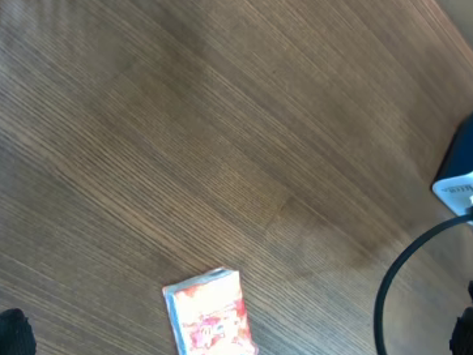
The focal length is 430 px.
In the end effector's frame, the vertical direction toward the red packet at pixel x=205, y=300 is down.
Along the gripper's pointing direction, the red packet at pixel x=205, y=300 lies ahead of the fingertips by 6.1 in.
